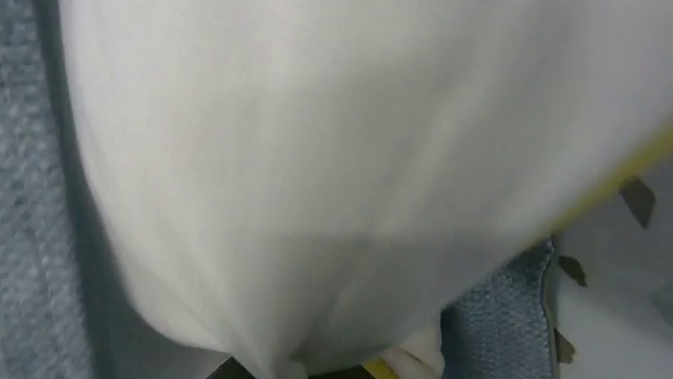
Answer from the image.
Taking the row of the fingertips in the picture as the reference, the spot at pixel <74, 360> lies below it.
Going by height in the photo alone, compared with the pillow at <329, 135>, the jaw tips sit lower.
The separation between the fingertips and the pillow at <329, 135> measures 3 inches.
